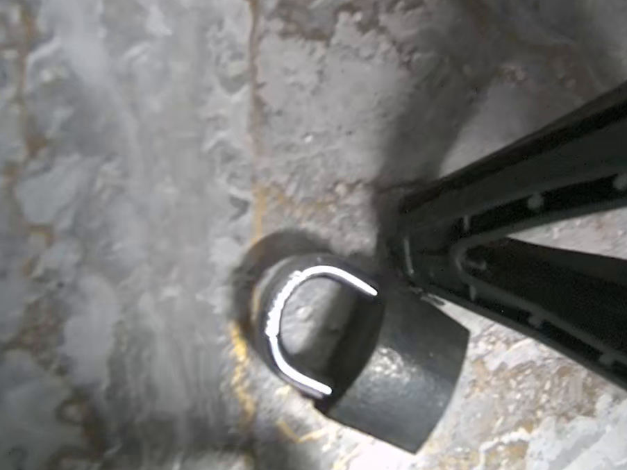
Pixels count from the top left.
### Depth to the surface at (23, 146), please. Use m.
0.083m

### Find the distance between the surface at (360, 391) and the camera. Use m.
0.095m

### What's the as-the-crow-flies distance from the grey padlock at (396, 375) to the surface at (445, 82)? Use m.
0.069m

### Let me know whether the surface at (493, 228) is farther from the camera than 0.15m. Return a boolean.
false

